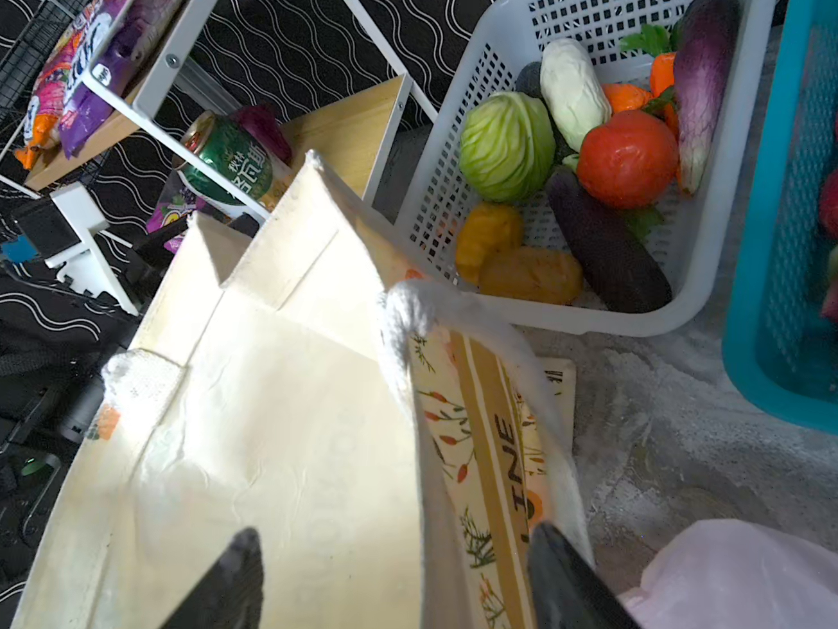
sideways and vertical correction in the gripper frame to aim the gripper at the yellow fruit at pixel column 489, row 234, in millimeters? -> It's 94 millimeters to the right and 42 millimeters down.
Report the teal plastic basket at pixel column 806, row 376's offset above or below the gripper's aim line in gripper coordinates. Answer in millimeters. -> It's 77 millimeters down.
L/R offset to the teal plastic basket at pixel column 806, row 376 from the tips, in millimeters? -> About 269 millimeters to the right, I think.
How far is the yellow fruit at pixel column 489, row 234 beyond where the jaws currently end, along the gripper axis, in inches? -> I'd say 13.2 inches.
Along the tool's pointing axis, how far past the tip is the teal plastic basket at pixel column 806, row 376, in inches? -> Estimated 6.5 inches.
